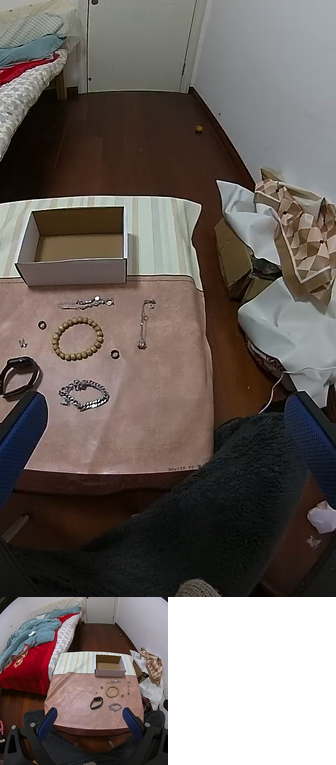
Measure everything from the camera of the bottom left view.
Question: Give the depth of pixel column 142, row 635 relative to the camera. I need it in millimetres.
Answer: Roughly 845mm

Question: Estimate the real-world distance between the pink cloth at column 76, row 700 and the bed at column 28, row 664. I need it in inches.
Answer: Roughly 19.3in

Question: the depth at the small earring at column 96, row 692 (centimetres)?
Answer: Roughly 42.2cm

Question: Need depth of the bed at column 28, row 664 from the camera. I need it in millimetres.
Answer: Roughly 519mm

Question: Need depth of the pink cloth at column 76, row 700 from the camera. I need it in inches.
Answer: Roughly 16.3in

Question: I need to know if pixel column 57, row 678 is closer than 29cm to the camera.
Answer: No

